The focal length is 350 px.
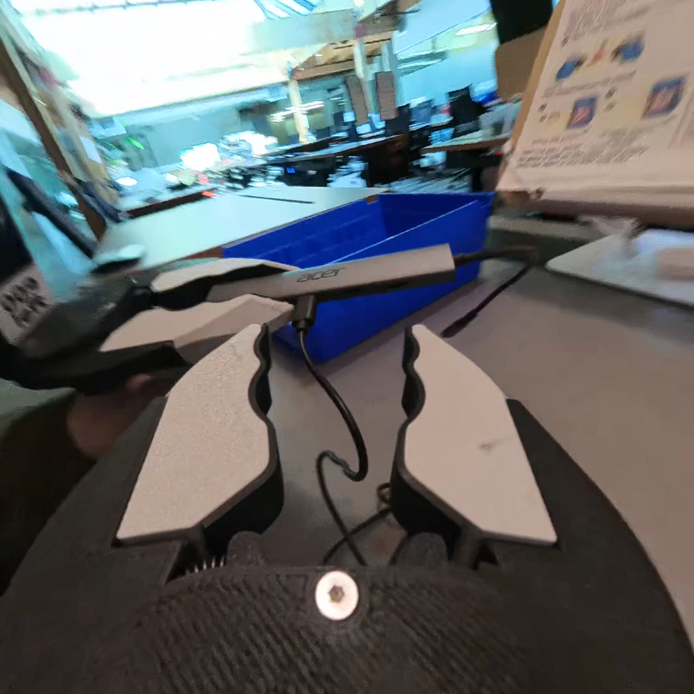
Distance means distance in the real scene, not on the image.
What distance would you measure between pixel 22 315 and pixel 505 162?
472 mm

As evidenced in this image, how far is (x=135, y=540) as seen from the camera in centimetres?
5.9

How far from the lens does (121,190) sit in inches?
193.14

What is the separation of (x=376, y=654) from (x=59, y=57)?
7243 mm

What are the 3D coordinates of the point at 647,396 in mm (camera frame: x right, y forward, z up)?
(215, 259, -36)

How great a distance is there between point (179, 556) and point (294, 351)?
0.349 m

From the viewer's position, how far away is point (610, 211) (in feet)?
1.094

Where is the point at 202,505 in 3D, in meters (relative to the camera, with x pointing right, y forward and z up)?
(-0.027, 0.065, -0.030)

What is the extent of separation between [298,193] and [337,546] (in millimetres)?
1228

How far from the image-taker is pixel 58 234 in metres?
4.836

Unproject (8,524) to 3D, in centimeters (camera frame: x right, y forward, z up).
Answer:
(-19.6, 19.7, -10.3)

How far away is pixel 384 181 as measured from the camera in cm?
358.8

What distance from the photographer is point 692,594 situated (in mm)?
160

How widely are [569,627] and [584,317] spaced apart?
1.229ft

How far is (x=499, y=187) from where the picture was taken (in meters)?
0.410

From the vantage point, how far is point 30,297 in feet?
0.612

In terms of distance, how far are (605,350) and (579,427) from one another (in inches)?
4.09

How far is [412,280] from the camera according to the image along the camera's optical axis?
156 mm
